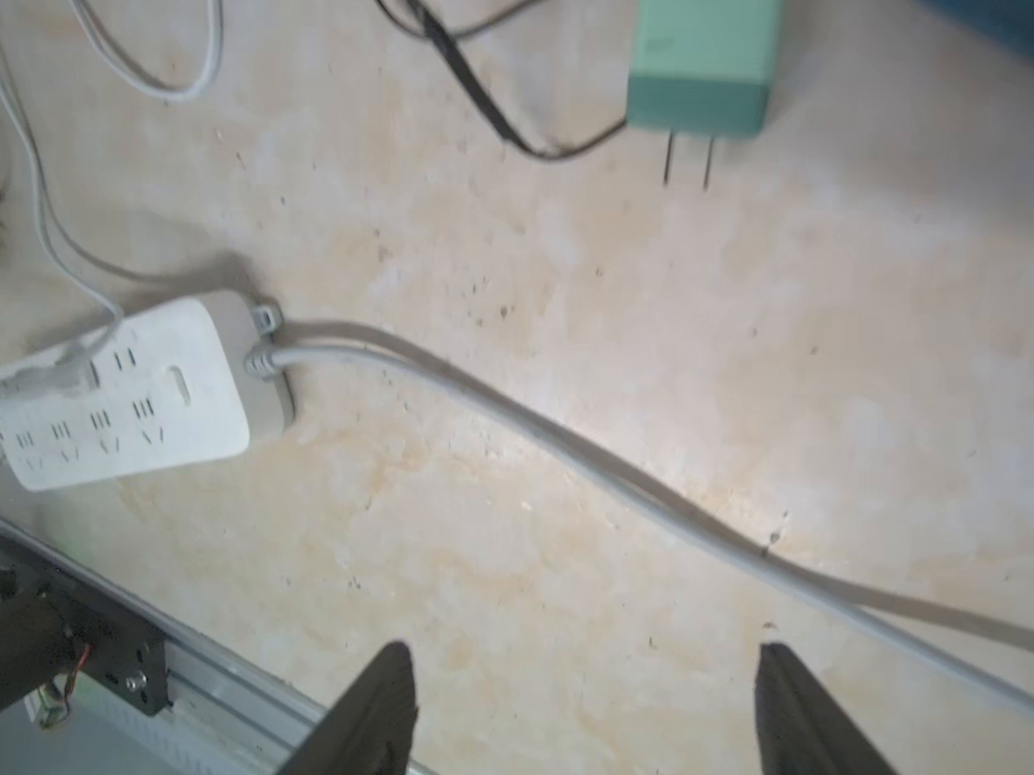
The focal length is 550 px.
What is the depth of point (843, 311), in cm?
17.8
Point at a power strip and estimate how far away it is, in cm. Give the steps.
Location: (173, 408)
Edge pixels: (126, 319), (154, 470)
Apparent size = √((154 - 126)² + (470 - 319)²) = 154 px
Real size ≈ 8.0 cm
Distance = focal length × real size / apparent size = 550 × 8.0 / 154 = 28.6 cm
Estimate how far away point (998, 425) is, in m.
0.168
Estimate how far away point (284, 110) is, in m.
0.247
